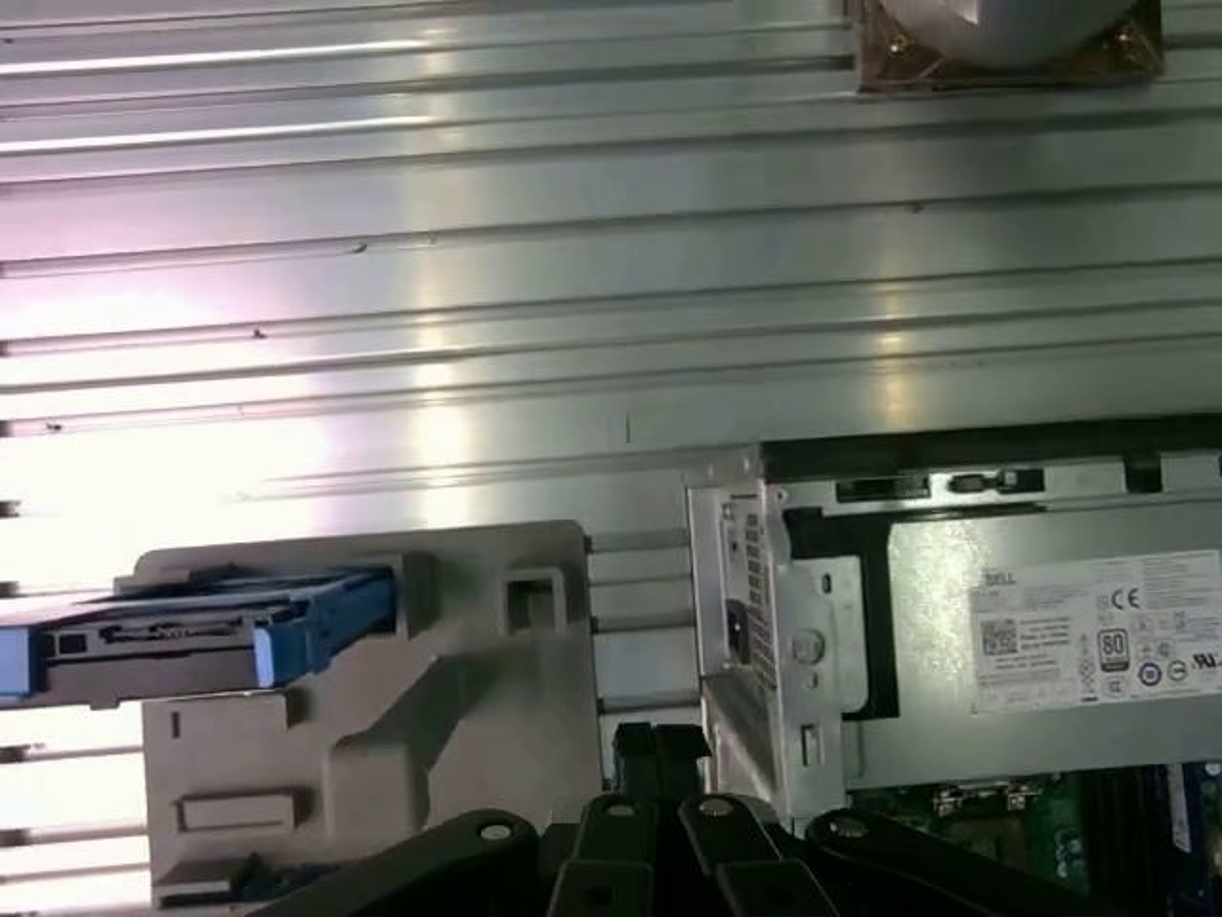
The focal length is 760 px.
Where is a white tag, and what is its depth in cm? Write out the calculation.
Location: (1117, 629)
Opposite edges: (1093, 563), (1104, 702)
Apparent size = √((1104 - 1093)² + (702 - 563)²) = 139 px
Actual size ≈ 4.1 cm
Depth = focal length × actual size / apparent size = 760 × 4.1 / 139 = 22.4 cm
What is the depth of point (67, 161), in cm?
38.0
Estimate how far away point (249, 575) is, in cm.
36.4
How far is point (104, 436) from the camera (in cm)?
37.4
